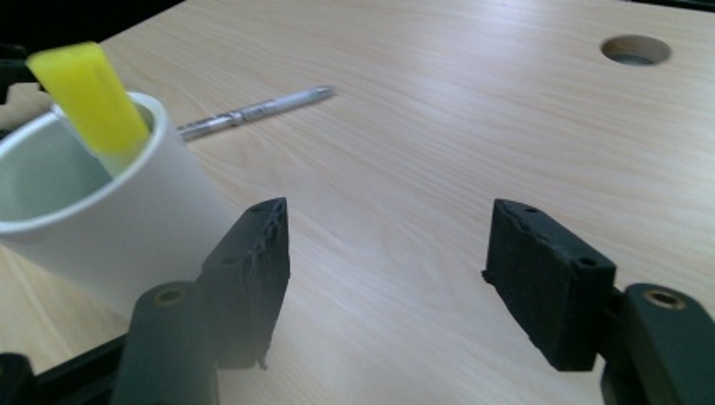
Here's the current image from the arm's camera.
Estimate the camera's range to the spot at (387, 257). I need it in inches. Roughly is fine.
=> 8
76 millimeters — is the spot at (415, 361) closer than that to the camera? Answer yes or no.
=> No.
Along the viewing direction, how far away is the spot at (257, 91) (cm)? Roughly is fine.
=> 34
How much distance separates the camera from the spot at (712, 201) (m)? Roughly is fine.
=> 0.20
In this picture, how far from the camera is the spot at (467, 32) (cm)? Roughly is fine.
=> 36
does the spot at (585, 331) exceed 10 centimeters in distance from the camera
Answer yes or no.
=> No.
